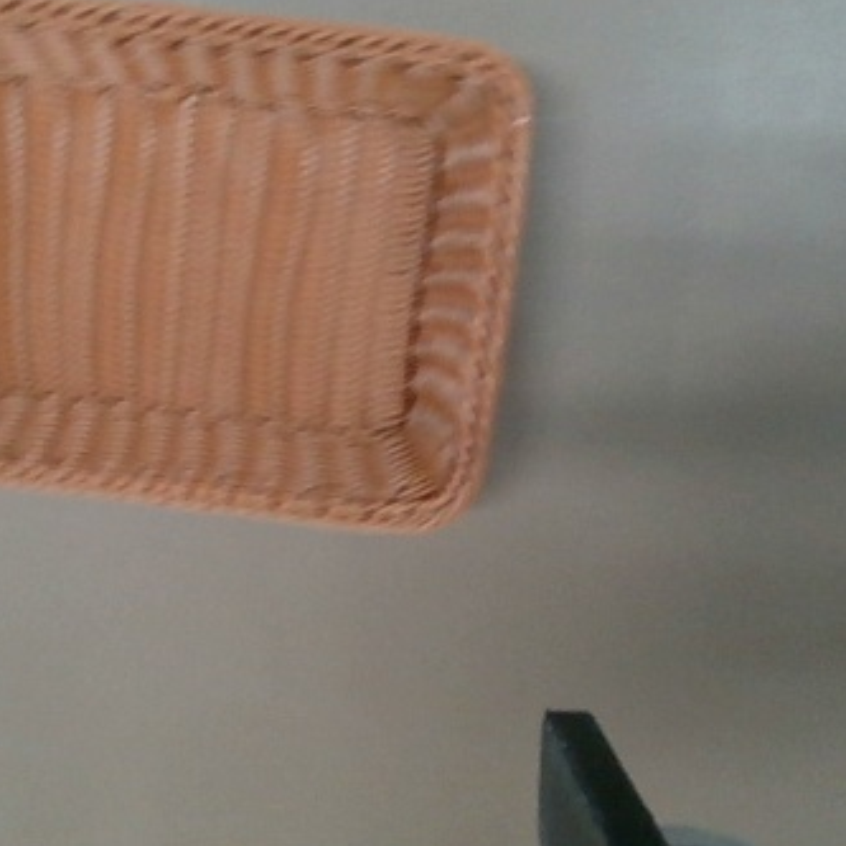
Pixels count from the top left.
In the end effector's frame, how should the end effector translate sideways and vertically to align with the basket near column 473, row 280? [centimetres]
right: 8.9 centimetres / up: 8.9 centimetres

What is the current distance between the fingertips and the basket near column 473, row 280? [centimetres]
36.1 centimetres

